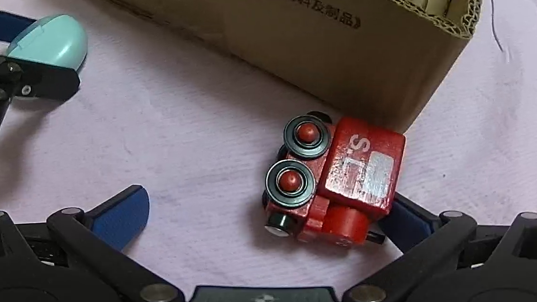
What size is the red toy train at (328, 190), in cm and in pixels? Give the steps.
Physical span: about 4.8 cm
Edges: (319, 237), (344, 117)
Span in the image = sqrt((344 - 319)^2 + (237 - 117)^2) = 123 px
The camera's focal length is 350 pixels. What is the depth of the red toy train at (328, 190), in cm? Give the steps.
Distance from the camera = focal length * physical span / span in the image = 350 * 4.8 / 123 = 13.7 cm
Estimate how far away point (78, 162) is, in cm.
15.6
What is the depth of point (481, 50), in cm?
19.6
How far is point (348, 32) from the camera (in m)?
0.122
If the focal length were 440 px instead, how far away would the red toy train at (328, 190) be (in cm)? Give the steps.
Distance from the camera = focal length * physical span / span in the image = 440 * 4.8 / 123 = 17.2 cm
